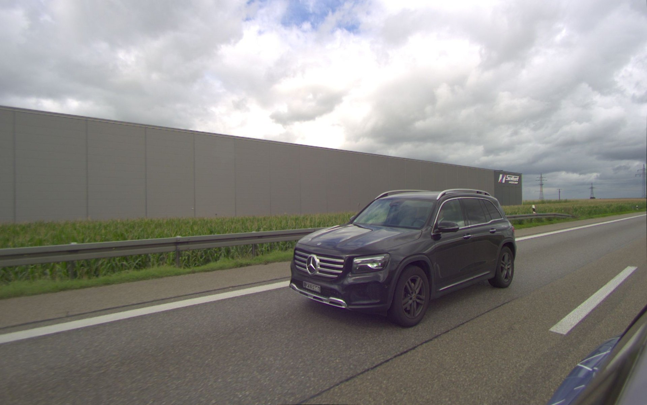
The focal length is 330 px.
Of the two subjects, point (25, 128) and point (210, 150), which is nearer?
point (25, 128)

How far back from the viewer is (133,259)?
13022 mm

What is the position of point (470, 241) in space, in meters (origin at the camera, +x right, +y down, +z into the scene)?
(2.32, 0.62, 5.11)

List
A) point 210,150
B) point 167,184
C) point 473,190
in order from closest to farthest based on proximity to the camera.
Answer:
point 473,190, point 167,184, point 210,150

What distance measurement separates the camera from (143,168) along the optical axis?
50.8m

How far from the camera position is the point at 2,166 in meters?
40.8

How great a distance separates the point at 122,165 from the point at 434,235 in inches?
2132

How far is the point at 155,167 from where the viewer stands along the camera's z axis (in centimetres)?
5196

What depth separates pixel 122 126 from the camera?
49113 millimetres

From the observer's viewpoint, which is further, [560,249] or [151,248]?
[560,249]

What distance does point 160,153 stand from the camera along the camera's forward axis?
5244cm

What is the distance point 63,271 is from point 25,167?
142ft

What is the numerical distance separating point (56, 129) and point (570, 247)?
55.3m

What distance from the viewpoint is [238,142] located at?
60913mm

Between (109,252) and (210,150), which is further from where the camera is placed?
(210,150)

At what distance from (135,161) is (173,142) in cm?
631

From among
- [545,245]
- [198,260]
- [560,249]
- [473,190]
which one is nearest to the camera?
[473,190]

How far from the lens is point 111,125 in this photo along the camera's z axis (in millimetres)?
48250

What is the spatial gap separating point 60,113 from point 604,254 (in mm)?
56424

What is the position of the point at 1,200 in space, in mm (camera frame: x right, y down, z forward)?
(-38610, 232, 40722)

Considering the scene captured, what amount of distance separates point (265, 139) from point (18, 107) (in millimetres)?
35421

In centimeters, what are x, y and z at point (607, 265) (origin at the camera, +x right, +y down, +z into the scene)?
(661, 147, 767)

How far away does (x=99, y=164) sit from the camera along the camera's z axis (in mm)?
47207
